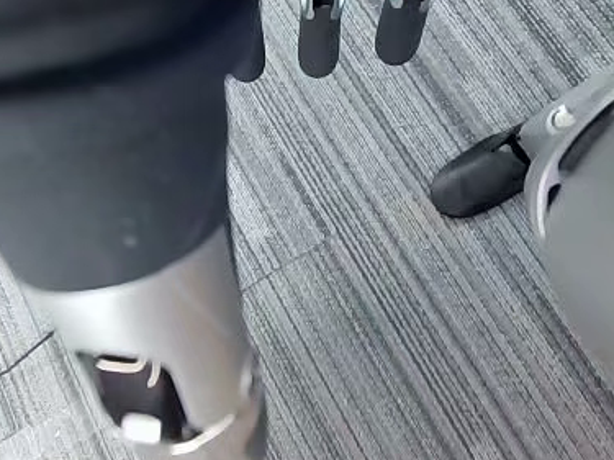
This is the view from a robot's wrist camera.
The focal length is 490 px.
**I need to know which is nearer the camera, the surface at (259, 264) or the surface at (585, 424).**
surface at (585, 424)

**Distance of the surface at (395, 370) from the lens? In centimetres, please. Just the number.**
62.5

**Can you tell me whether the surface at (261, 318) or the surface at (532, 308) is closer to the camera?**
surface at (532, 308)

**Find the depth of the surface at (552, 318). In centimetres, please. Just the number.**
57.1

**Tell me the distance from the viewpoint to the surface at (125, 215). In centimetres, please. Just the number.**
6.1

